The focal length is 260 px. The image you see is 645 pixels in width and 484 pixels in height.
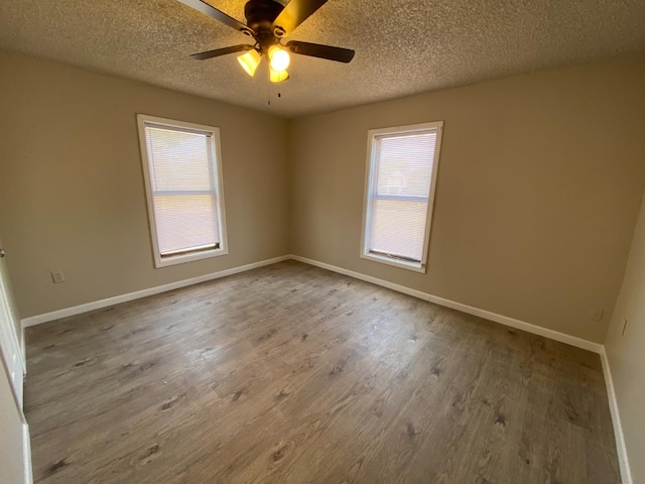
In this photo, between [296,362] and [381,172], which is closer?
[296,362]

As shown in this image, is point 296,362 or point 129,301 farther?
point 129,301

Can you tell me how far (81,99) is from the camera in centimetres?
246

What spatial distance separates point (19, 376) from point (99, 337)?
0.63 m

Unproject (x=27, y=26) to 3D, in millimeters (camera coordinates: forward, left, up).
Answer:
(1757, 1988, 1451)

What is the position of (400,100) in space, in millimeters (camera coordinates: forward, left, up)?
(3094, -928, 1682)

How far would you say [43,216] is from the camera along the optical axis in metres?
2.42

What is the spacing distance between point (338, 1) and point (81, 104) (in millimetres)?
2567

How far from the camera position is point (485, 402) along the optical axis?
171cm

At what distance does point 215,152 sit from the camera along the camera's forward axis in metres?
3.48

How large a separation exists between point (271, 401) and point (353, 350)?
2.63ft

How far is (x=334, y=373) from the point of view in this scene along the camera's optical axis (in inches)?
76.5

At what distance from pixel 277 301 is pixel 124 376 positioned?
60.1 inches

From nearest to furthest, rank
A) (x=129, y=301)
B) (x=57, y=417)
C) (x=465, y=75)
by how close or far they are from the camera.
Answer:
(x=57, y=417), (x=465, y=75), (x=129, y=301)

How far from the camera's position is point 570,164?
219 cm

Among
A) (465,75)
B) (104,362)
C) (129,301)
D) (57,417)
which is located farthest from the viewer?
(129,301)

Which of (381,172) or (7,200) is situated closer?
(7,200)

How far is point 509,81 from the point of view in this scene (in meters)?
2.39

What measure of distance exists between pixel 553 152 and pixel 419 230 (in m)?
1.39

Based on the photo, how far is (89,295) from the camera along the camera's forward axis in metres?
2.77

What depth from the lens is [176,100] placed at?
3043 mm

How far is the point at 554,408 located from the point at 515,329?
1043mm

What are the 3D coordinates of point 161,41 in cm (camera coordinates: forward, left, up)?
(194, 119, 149)
